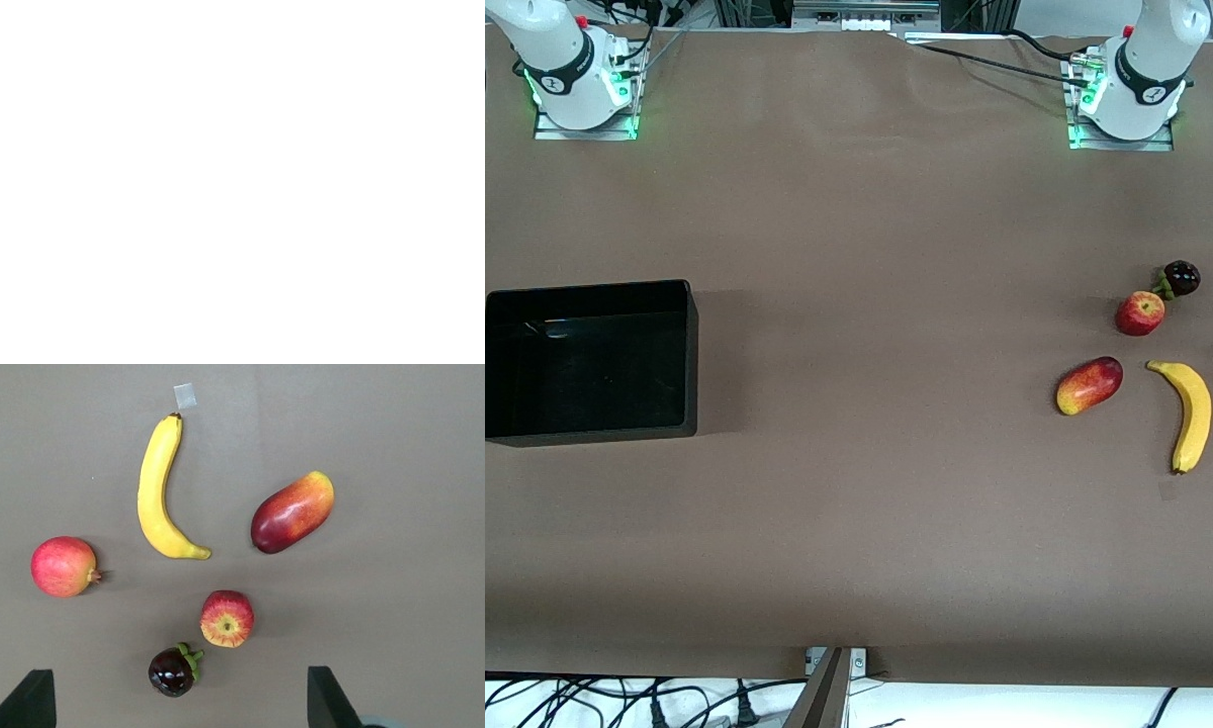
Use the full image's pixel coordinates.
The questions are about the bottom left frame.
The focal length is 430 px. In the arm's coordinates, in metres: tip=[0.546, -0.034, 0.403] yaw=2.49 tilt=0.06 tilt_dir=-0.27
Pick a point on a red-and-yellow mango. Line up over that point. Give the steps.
Red-and-yellow mango: at (293, 513)
Spot straight below the gripper: (220, 528)
Offset right in the image ≈ 0.088 m
Offset up in the image ≈ 0.025 m
Image right, in the arm's axes = (cos(yaw), sin(yaw)) = (cos(2.49), sin(2.49)) = (-0.795, 0.606)
Image up, in the arm's axes = (-sin(yaw), cos(yaw)) = (-0.606, -0.795)
Move = offset right × image right + offset up × image up = 0.088 × (-0.795, 0.606) + 0.025 × (-0.606, -0.795) = (-0.085, 0.033) m
New position = tip + move = (0.546, -0.034) + (-0.085, 0.033) = (0.461, -0.001) m
Length of the move = √((-0.085)² + 0.033²) = 0.091 m
Lined up already (within 0.02 m)? 0.091 ≥ 0.02, so no
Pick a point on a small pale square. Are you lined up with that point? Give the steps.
Small pale square: at (184, 396)
Spot straight below the gripper: (220, 528)
Offset right in the image ≈ -0.043 m
Offset up in the image ≈ 0.171 m
Image right, in the arm's axes = (cos(yaw), sin(yaw)) = (cos(2.49), sin(2.49)) = (-0.795, 0.606)
Image up, in the arm's axes = (-sin(yaw), cos(yaw)) = (-0.606, -0.795)
Move = offset right × image right + offset up × image up = -0.043 × (-0.795, 0.606) + 0.171 × (-0.606, -0.795) = (-0.069, -0.162) m
New position = tip + move = (0.546, -0.034) + (-0.069, -0.162) = (0.477, -0.196) m
Length of the move = √((-0.069)² + (-0.162)²) = 0.176 m
Lined up (within 0.02 m)? 0.176 ≥ 0.02, so no
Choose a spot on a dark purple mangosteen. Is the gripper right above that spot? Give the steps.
Dark purple mangosteen: at (174, 671)
Spot straight below the gripper: (220, 528)
Offset right in the image ≈ -0.060 m
Offset up in the image ≈ -0.175 m
Image right, in the arm's axes = (cos(yaw), sin(yaw)) = (cos(2.49), sin(2.49)) = (-0.795, 0.606)
Image up, in the arm's axes = (-sin(yaw), cos(yaw)) = (-0.606, -0.795)
Move = offset right × image right + offset up × image up = -0.060 × (-0.795, 0.606) + (-0.175) × (-0.606, -0.795) = (0.154, 0.103) m
New position = tip + move = (0.546, -0.034) + (0.154, 0.103) = (0.700, 0.069) m
Length of the move = √(0.154² + 0.103²) = 0.185 m
Lined up (within 0.02 m)? 0.185 ≥ 0.02, so no
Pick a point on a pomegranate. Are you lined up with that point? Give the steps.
Pomegranate: at (64, 566)
Spot straight below the gripper: (220, 528)
Offset right in the image ≈ -0.188 m
Offset up in the image ≈ -0.036 m
Image right, in the arm's axes = (cos(yaw), sin(yaw)) = (cos(2.49), sin(2.49)) = (-0.795, 0.606)
Image up, in the arm's axes = (-sin(yaw), cos(yaw)) = (-0.606, -0.795)
Move = offset right × image right + offset up × image up = -0.188 × (-0.795, 0.606) + (-0.036) × (-0.606, -0.795) = (0.171, -0.085) m
New position = tip + move = (0.546, -0.034) + (0.171, -0.085) = (0.717, -0.119) m
Length of the move = √(0.171² + (-0.085)²) = 0.191 m
Lined up (within 0.02 m)? 0.191 ≥ 0.02, so no
